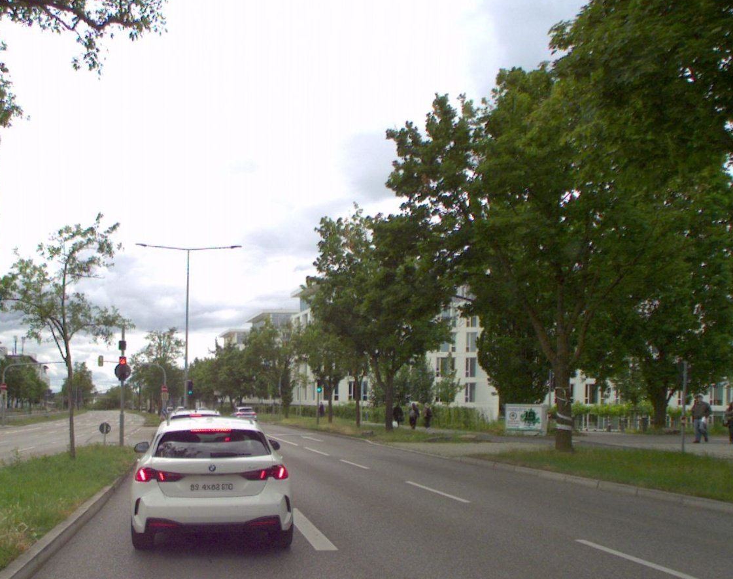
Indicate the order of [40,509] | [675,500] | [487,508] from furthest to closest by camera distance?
[675,500], [487,508], [40,509]

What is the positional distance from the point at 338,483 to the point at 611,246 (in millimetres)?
9128

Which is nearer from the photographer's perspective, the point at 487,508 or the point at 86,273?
the point at 487,508

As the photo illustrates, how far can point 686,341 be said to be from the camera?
34.6 m

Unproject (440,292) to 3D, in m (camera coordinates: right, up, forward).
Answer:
(1.96, -0.15, 20.70)

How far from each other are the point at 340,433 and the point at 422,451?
505 inches

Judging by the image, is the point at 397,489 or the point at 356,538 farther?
the point at 397,489

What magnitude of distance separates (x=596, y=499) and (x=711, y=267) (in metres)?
25.5

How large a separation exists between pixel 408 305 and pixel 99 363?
135ft

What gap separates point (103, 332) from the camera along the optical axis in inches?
566

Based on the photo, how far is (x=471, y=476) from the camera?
14505mm

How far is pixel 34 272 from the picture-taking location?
14702 millimetres

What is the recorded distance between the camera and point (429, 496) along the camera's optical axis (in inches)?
439

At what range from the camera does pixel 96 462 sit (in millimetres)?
13424

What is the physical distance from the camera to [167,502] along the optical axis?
19.7 ft

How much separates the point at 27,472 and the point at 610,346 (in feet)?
93.7

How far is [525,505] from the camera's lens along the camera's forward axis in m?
10.5

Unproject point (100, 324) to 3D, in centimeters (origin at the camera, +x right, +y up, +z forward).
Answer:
(-664, -72, 1500)

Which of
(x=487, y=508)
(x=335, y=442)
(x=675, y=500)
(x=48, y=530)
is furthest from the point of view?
(x=335, y=442)

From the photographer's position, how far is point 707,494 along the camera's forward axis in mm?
10806

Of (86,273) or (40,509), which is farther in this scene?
(86,273)

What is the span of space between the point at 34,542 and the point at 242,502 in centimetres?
229

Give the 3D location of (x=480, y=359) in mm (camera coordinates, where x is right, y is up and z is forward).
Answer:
(5489, -3704, 35450)
